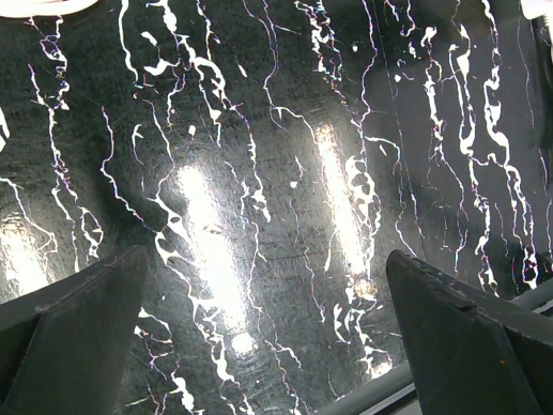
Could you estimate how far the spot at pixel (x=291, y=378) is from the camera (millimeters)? 349
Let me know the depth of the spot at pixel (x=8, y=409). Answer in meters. 0.07
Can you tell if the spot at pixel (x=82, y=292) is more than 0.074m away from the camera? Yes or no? Yes
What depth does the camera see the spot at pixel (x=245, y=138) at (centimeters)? 32
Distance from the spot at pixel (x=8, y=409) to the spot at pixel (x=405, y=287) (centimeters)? 11
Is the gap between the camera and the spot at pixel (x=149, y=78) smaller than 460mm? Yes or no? Yes
